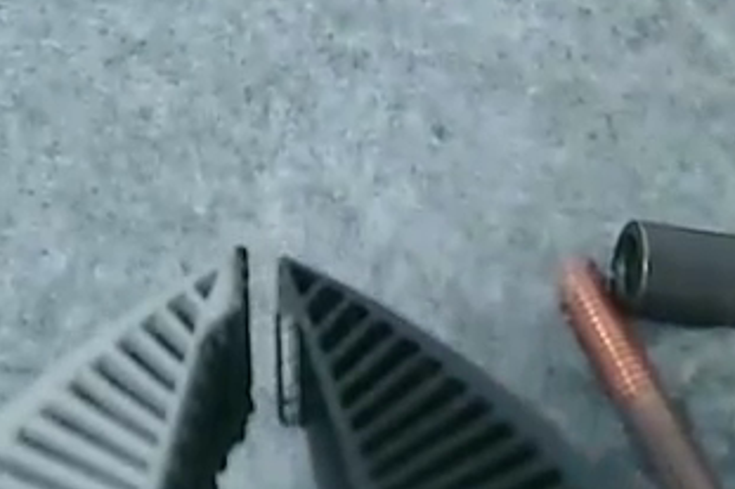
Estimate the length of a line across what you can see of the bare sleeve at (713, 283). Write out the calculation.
Physical size ≈ 1.7 cm
Edges: (707, 326), (720, 234)
Size in pixels = sqrt((720 - 707)^2 + (326 - 234)^2) = 93 px
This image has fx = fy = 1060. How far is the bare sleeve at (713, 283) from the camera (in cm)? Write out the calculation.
Distance from the camera = focal length * physical size / size in pixels = 1060 * 1.7 / 93 = 19.4 cm
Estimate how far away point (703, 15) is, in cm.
23.6
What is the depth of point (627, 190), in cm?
21.1
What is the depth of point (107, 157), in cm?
20.2
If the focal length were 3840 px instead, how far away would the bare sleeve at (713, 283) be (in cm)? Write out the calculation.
Distance from the camera = focal length * physical size / size in pixels = 3840 * 1.7 / 93 = 70.2 cm
